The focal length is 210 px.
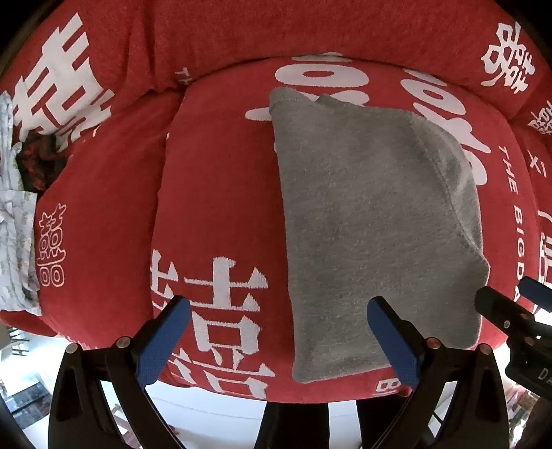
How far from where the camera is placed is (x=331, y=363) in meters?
0.175

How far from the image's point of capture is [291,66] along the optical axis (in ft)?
0.912

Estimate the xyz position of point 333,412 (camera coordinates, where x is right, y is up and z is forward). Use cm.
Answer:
(33.9, -101.6, 88.1)

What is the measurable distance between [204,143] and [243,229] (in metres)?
0.151

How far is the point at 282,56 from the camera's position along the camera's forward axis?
28.1cm

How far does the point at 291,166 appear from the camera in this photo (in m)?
0.209

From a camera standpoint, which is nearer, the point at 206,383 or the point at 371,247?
the point at 371,247

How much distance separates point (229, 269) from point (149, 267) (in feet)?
0.507

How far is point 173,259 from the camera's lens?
268mm

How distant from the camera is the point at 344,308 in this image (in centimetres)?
17.5

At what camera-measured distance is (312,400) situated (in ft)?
0.808

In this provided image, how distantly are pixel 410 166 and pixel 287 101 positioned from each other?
16.3 cm

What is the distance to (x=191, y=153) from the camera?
29.0 cm

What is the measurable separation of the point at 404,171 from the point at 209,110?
0.983 feet

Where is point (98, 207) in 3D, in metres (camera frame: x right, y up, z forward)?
(-0.328, 0.055, 0.291)

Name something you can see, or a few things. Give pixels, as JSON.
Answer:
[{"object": "pale patterned cloth", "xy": [14, 225]}]

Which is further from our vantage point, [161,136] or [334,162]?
[161,136]
